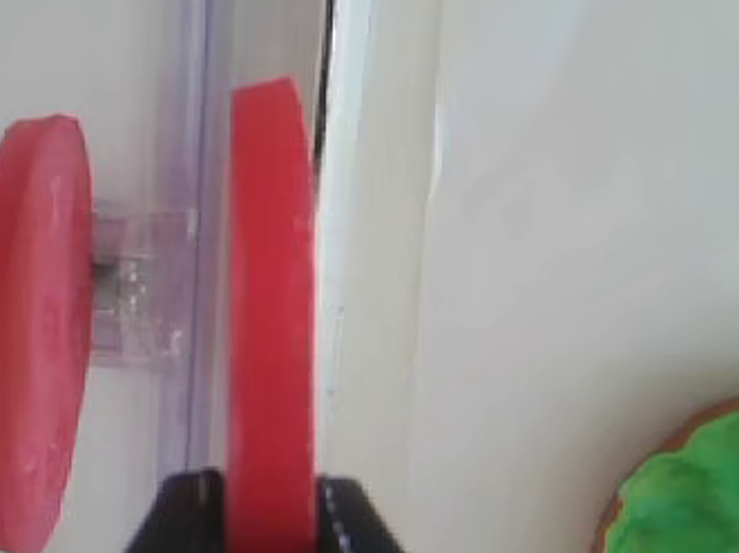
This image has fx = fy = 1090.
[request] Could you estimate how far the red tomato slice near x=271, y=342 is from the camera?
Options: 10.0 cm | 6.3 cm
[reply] 10.0 cm
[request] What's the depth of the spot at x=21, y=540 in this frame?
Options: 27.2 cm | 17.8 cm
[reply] 17.8 cm
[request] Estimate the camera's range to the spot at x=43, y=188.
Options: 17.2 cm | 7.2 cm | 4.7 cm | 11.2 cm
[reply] 17.2 cm
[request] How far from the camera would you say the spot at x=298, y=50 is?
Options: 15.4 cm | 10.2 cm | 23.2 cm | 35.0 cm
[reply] 23.2 cm
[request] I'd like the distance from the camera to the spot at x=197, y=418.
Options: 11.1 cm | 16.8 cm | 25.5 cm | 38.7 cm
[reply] 25.5 cm
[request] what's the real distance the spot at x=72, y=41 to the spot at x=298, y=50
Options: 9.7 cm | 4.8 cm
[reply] 4.8 cm
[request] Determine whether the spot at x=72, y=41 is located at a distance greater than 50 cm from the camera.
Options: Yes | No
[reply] No
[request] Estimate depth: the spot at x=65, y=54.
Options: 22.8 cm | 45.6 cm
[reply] 22.8 cm
